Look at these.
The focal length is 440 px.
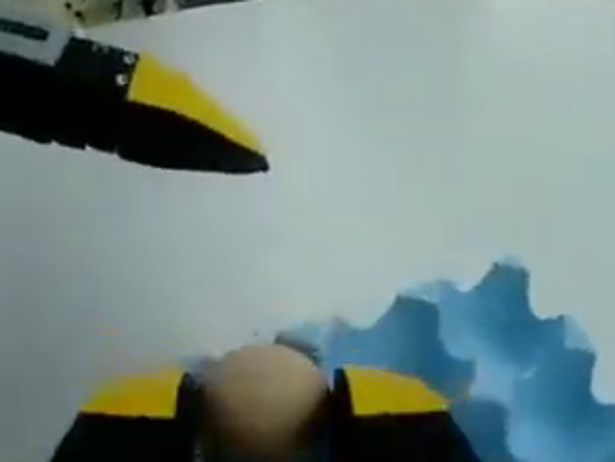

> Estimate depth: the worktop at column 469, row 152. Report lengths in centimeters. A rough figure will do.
As far as I can tell, the worktop at column 469, row 152 is 28 cm from the camera.
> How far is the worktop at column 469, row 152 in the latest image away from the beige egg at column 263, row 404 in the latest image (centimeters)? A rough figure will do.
From the worktop at column 469, row 152 in the latest image to the beige egg at column 263, row 404 in the latest image it is 23 cm.
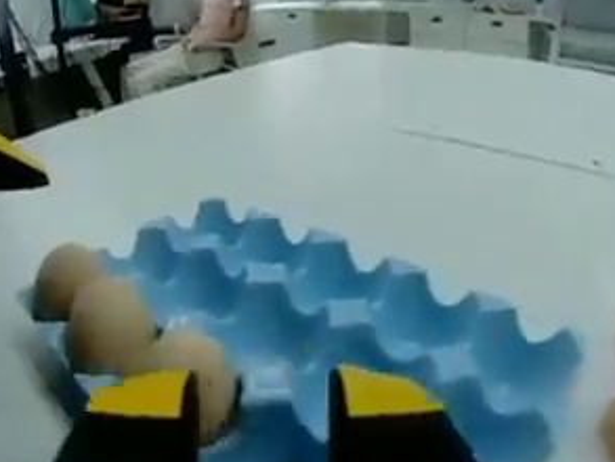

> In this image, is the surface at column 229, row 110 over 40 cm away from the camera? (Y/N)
Y
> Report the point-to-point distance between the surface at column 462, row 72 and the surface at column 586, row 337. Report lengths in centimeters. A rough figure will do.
From the surface at column 462, row 72 to the surface at column 586, row 337 it is 70 cm.
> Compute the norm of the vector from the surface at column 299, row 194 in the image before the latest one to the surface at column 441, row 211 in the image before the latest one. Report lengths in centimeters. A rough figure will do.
distance from the surface at column 299, row 194 in the image before the latest one to the surface at column 441, row 211 in the image before the latest one is roughly 8 cm
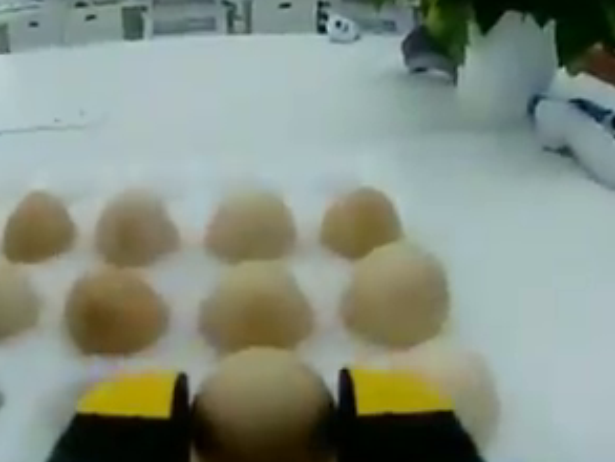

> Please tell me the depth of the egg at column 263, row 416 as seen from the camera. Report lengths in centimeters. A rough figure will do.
The range from the camera to the egg at column 263, row 416 is 10 cm.
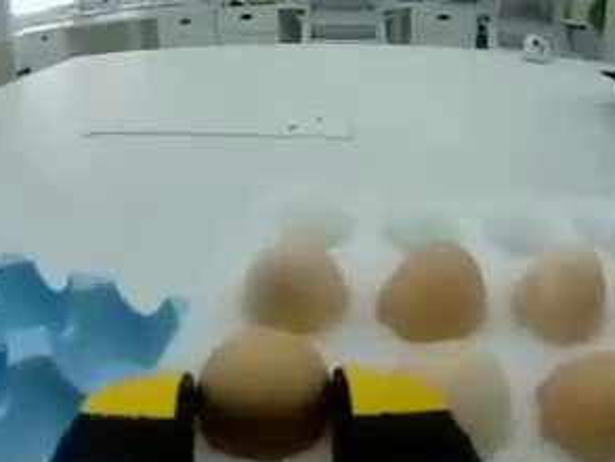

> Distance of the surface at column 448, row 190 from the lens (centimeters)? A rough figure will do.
Relative to the camera, the surface at column 448, row 190 sits at a depth of 31 cm.
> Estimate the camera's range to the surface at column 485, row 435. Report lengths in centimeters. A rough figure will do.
From where the picture was taken, the surface at column 485, row 435 is about 10 cm away.
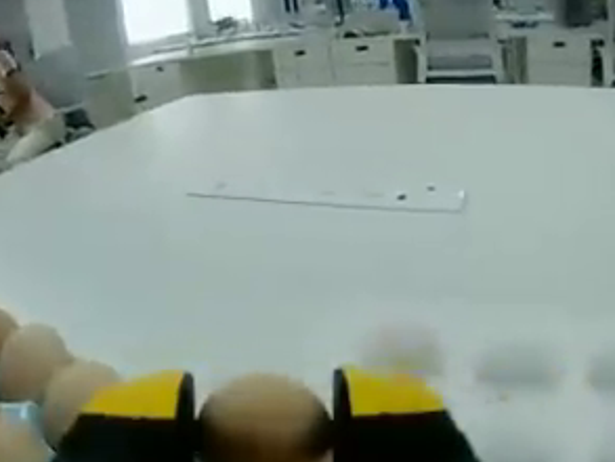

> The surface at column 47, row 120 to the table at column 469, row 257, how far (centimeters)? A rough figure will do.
Measured point to point, the surface at column 47, row 120 and the table at column 469, row 257 are 216 cm apart.
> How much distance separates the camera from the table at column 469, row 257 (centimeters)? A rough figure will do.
From the viewpoint of this photo, the table at column 469, row 257 is 31 cm away.
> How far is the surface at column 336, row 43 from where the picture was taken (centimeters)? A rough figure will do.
From the lens, the surface at column 336, row 43 is about 242 cm away.
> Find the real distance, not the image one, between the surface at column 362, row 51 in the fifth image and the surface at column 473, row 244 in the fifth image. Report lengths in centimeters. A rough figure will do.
The surface at column 473, row 244 in the fifth image lies at a distance from the surface at column 362, row 51 in the fifth image of about 233 cm.
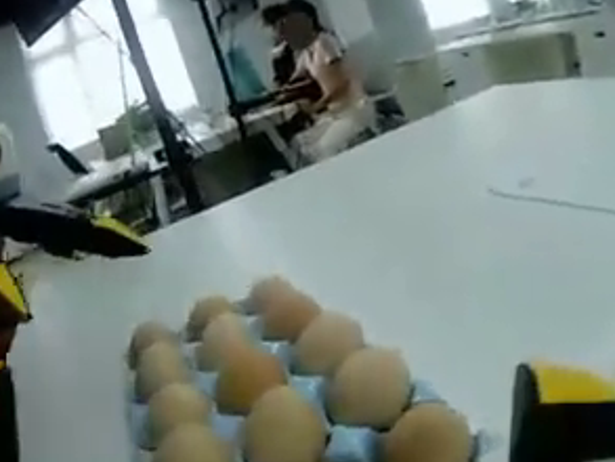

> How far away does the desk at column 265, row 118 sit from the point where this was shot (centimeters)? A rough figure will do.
Looking through the camera, the desk at column 265, row 118 is about 216 cm away.
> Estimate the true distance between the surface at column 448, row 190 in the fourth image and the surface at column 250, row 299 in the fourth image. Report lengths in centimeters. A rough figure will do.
Between the surface at column 448, row 190 in the fourth image and the surface at column 250, row 299 in the fourth image, the distance is 20 cm.
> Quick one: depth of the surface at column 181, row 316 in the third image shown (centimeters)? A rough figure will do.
From the lens, the surface at column 181, row 316 in the third image shown is about 16 cm away.
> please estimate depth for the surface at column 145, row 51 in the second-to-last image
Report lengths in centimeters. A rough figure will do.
The distance between the camera and the surface at column 145, row 51 in the second-to-last image comes out to 491 cm.
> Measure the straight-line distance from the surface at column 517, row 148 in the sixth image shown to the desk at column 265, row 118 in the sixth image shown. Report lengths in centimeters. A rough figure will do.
The actual distance between the surface at column 517, row 148 in the sixth image shown and the desk at column 265, row 118 in the sixth image shown is close to 173 cm.
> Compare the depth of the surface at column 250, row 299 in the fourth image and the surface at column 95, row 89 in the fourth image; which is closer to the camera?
In the comparison between the surface at column 250, row 299 in the fourth image and the surface at column 95, row 89 in the fourth image, the closer to the camera is the surface at column 250, row 299 in the fourth image.
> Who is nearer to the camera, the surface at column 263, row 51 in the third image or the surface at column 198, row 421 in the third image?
Between the surface at column 263, row 51 in the third image and the surface at column 198, row 421 in the third image, the one more in the foreground is the surface at column 198, row 421 in the third image.
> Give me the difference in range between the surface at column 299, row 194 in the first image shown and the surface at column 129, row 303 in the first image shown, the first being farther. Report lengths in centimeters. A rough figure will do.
Along the viewing axis, the surface at column 299, row 194 in the first image shown lies beyond the surface at column 129, row 303 in the first image shown by 6 cm.
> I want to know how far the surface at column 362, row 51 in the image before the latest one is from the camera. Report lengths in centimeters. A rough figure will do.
The distance between the camera and the surface at column 362, row 51 in the image before the latest one comes out to 239 cm.
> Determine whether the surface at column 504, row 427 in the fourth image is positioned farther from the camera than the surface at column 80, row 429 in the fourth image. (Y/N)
Y
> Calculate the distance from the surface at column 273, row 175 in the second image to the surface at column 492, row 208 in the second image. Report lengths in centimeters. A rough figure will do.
Going straight from the surface at column 273, row 175 in the second image to the surface at column 492, row 208 in the second image covers 19 cm.
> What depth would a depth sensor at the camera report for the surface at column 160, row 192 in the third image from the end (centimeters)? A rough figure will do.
Seen from the camera, the surface at column 160, row 192 in the third image from the end lies at a depth of 32 cm.
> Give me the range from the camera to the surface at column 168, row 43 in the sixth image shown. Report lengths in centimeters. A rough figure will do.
The surface at column 168, row 43 in the sixth image shown appears at a camera distance of 418 cm.
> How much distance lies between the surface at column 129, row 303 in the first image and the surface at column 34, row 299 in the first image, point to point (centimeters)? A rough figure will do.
The vector from the surface at column 129, row 303 in the first image to the surface at column 34, row 299 in the first image has a length of 5 cm.
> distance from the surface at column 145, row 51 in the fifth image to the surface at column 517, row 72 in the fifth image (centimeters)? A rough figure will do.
The real-world distance between the surface at column 145, row 51 in the fifth image and the surface at column 517, row 72 in the fifth image is approximately 442 cm.
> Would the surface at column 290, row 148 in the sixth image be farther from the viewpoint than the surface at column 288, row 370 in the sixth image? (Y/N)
Y
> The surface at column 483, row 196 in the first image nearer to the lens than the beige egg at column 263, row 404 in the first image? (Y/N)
N
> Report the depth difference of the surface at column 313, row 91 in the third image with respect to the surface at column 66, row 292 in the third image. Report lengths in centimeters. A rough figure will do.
Seen from the camera, the surface at column 313, row 91 in the third image lies further off than the surface at column 66, row 292 in the third image by about 38 cm.
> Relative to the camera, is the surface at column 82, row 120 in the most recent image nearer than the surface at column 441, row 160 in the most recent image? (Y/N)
N
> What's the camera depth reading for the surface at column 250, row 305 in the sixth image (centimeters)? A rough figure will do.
The surface at column 250, row 305 in the sixth image is at a depth of 33 cm.
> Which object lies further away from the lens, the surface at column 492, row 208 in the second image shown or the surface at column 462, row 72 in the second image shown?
Looking at the surface at column 492, row 208 in the second image shown and the surface at column 462, row 72 in the second image shown, the one further back is the surface at column 462, row 72 in the second image shown.
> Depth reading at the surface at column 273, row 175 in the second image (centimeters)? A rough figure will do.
Looking through the camera, the surface at column 273, row 175 in the second image is about 40 cm away.
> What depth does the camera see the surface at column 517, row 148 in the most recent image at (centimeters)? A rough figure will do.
The surface at column 517, row 148 in the most recent image lies at roughly 58 cm from the camera.
